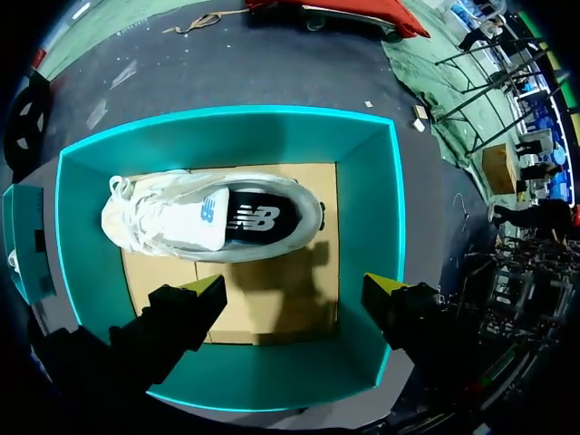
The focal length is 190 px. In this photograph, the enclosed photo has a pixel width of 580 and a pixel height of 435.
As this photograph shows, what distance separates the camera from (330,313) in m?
0.272

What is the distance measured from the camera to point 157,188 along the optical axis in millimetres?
162

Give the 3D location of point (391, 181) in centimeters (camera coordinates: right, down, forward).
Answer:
(8.5, -2.4, 15.3)

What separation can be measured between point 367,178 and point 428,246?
0.259 meters

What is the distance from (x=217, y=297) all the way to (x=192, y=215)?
0.296 feet

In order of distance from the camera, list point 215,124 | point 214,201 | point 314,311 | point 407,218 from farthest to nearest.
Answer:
point 407,218 → point 314,311 → point 214,201 → point 215,124

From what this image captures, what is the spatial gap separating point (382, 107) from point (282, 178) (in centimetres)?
143.3

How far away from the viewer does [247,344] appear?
24.6 centimetres

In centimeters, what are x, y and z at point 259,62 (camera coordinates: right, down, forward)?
(-23.3, -99.3, 101.2)

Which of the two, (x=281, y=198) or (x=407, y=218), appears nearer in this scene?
(x=281, y=198)

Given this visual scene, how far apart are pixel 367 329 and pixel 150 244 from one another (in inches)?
9.92

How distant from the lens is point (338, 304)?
0.901 feet

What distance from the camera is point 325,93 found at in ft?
3.621

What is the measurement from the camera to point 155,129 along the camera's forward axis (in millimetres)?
118

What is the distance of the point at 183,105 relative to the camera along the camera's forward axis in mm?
925

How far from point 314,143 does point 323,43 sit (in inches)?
61.62

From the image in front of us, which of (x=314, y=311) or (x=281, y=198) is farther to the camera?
(x=314, y=311)

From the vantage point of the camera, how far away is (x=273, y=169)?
25.7cm

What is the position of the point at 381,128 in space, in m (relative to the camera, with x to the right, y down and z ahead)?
(0.079, -0.073, 0.151)

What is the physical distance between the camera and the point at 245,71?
99.6cm

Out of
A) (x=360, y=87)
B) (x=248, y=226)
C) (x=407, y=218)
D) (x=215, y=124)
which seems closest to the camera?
(x=215, y=124)

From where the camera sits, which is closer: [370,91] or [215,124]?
[215,124]

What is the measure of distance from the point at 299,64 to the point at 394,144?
1.322 meters
